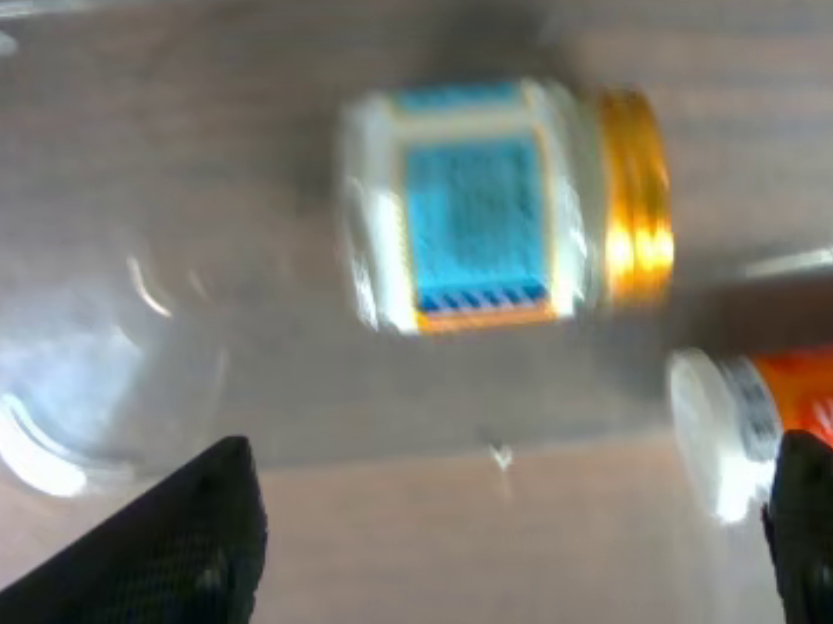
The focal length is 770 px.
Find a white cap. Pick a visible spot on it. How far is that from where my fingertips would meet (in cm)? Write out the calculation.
Where the fingertips would meet: pixel (517, 475), depth ≈ 9.5 cm
White cap: pixel (733, 477), depth ≈ 15.6 cm
Ahead = object depth − fingertip depth = 15.6 − 9.5 = 6.1 cm
Right of the fingertips ≈ 4.4 cm
Down from the fingertips ≈ 2.2 cm
Distance = √(ahead² + right² + down²) = √(6.1² + 4.4² + 2.2²) = 7.8 cm
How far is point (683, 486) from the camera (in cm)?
19.2
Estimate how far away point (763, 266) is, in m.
0.174
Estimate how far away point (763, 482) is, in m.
0.155
